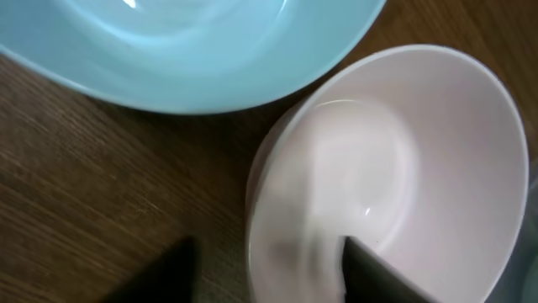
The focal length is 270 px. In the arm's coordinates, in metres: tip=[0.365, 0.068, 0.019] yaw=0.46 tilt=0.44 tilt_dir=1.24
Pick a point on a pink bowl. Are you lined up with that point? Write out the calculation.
Pink bowl: at (396, 151)
Going straight down, the gripper lands at: (245, 215)
Error right in the image ≈ 0.076 m
Error up in the image ≈ 0.028 m
Image right, in the arm's axes = (cos(yaw), sin(yaw)) = (cos(0.46), sin(0.46)) = (0.896, 0.444)
Image up, in the arm's axes = (-sin(yaw), cos(yaw)) = (-0.444, 0.896)
Move = error right × image right + error up × image up = 0.076 × (0.896, 0.444) + 0.028 × (-0.444, 0.896) = (0.056, 0.059) m
Goal = tip + move = (0.365, 0.068) + (0.056, 0.059) = (0.421, 0.127) m
Length of the move = √(0.056² + 0.059²) = 0.081 m
Lined up (within 0.02 m)? 0.081 ≥ 0.02, so no
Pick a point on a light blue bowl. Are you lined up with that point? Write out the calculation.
Light blue bowl: at (192, 50)
Going straight down, the gripper lands at: (245, 215)
Error right in the image ≈ -0.021 m
Error up in the image ≈ 0.071 m
Image right, in the arm's axes = (cos(yaw), sin(yaw)) = (cos(0.46), sin(0.46)) = (0.896, 0.444)
Image up, in the arm's axes = (-sin(yaw), cos(yaw)) = (-0.444, 0.896)
Move = error right × image right + error up × image up = -0.021 × (0.896, 0.444) + 0.071 × (-0.444, 0.896) = (-0.050, 0.054) m
Goal = tip + move = (0.365, 0.068) + (-0.050, 0.054) = (0.315, 0.122) m
Length of the move = √((-0.050)² + 0.054²) = 0.074 m
Lined up (within 0.02 m)? 0.074 ≥ 0.02, so no
